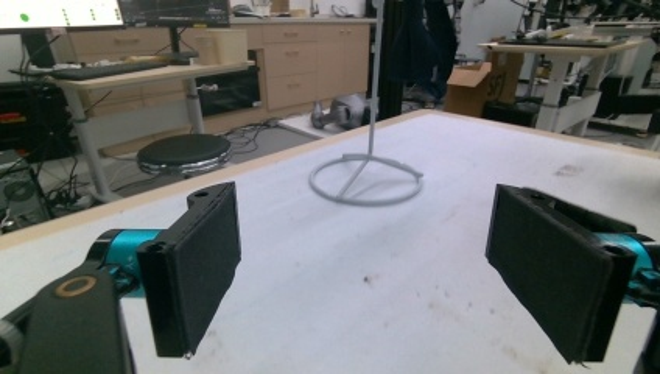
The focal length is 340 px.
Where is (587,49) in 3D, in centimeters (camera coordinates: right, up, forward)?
(122.5, 64.6, 158.4)

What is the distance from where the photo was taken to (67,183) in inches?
68.99

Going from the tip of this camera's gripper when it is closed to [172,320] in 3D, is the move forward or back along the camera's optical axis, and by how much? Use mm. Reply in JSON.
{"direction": "back", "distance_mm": 47}

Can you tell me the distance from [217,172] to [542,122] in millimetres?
1941

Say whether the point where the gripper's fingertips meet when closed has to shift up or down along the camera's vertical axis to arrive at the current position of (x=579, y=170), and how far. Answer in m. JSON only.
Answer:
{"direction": "up", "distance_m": 0.026}

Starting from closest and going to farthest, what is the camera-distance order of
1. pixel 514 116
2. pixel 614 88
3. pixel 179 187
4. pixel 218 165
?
1. pixel 179 187
2. pixel 218 165
3. pixel 514 116
4. pixel 614 88

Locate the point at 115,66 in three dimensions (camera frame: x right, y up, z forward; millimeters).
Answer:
(-866, 485, 1360)

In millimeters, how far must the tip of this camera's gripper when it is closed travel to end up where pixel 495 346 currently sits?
156

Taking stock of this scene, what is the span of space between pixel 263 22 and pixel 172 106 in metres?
1.270

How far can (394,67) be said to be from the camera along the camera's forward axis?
316 mm

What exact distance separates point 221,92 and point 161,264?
2.854 metres

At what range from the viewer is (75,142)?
7.268 feet

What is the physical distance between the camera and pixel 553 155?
0.492 metres

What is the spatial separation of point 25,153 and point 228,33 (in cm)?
168.6

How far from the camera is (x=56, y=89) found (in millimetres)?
2061

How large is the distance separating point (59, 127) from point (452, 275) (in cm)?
260.1

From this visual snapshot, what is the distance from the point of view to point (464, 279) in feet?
0.837

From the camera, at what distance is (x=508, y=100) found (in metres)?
2.374

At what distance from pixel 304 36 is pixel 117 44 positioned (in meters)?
1.494

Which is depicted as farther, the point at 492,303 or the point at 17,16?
the point at 17,16

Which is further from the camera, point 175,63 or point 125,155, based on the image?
point 125,155

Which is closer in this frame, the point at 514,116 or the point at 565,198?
the point at 565,198

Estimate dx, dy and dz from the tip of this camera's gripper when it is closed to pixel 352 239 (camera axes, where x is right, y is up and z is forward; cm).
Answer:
(1.1, -4.2, 19.2)

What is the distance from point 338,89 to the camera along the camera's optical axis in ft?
11.388

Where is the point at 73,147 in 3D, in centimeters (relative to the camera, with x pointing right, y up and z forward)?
(-169.9, 25.5, 222.7)

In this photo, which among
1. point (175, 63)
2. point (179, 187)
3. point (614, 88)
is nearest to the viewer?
point (179, 187)

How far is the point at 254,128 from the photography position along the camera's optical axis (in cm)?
285.1
